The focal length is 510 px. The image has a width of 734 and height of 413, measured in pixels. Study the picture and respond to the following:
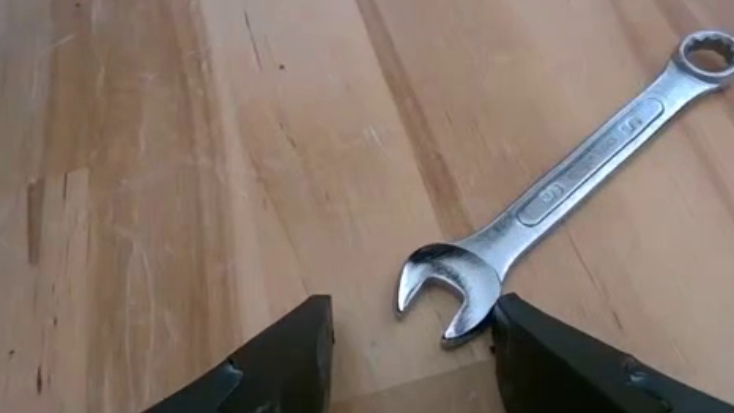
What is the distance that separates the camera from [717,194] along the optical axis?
11.1 centimetres

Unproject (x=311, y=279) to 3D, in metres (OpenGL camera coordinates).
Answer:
(-0.012, -0.016, -0.109)

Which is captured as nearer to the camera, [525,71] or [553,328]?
[553,328]

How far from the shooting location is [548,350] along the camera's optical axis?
0.079 m

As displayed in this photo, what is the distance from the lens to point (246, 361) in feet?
0.239

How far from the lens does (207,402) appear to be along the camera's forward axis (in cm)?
6.1

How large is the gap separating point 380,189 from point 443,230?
0.058 ft

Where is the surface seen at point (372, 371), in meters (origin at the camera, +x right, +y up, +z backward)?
(0.001, -0.033, -0.099)

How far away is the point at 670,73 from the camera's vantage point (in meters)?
0.123

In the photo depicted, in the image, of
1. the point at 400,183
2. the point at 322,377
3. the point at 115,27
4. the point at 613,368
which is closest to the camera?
the point at 613,368

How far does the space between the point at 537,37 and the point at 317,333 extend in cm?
9.8

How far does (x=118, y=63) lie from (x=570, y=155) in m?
0.120

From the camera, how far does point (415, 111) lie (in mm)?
128

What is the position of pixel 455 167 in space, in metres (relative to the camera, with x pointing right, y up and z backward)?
(0.021, 0.009, -0.120)

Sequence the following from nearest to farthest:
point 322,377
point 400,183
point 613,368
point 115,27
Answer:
point 613,368 → point 322,377 → point 400,183 → point 115,27

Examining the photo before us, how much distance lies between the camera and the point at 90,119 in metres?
0.134

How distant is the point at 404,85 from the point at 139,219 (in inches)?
2.83

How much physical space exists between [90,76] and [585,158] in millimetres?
129

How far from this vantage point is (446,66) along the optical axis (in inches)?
5.25

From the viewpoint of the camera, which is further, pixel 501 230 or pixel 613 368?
pixel 501 230

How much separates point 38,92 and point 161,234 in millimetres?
62

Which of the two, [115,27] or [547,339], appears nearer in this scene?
[547,339]

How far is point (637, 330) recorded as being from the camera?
0.100 meters
